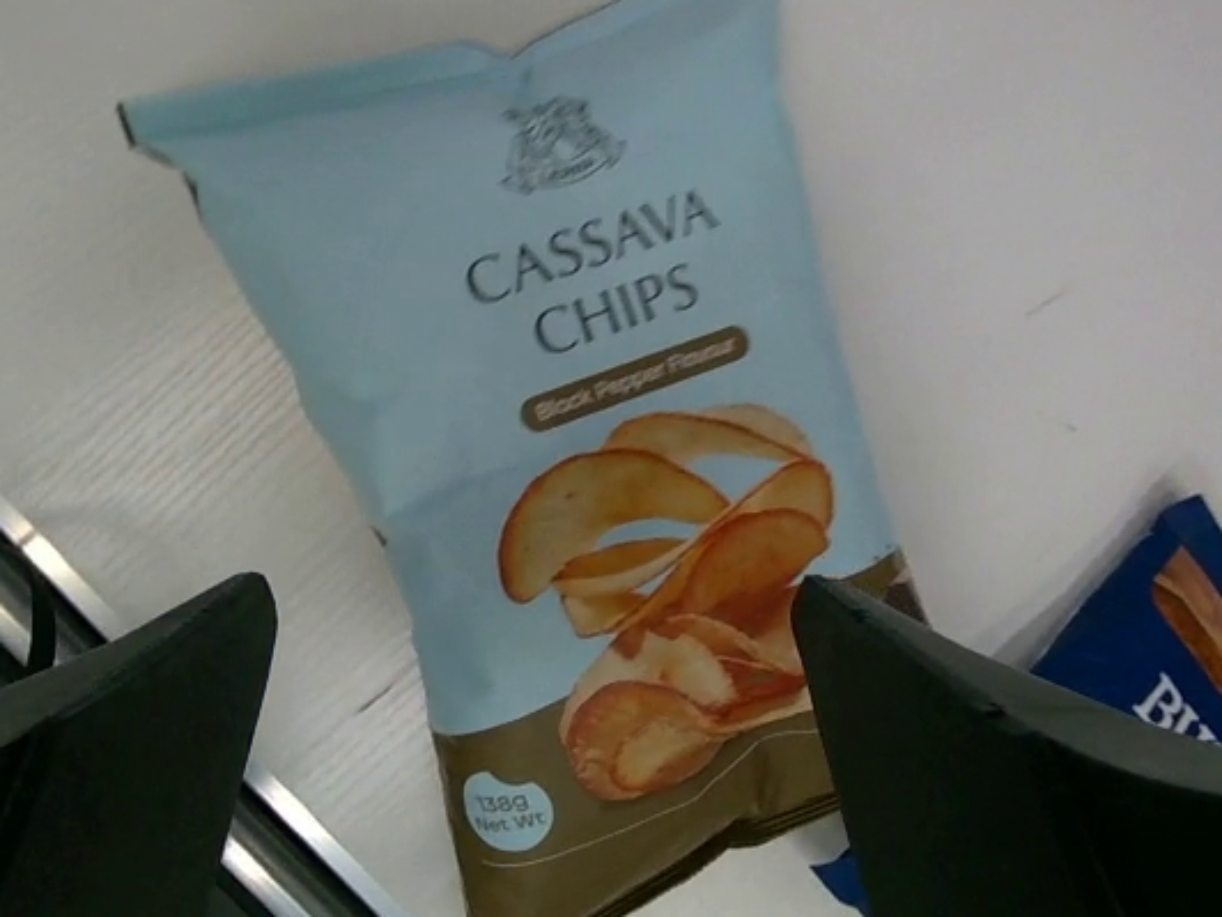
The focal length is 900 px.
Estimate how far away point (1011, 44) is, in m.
0.316
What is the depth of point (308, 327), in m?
0.218
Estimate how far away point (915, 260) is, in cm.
31.6
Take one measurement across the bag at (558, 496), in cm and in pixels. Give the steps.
True size ≈ 25.1 cm
Opposite edges: (450, 44), (653, 891)
Size in the image = sqrt((653 - 450)^2 + (891 - 44)^2) = 871 px
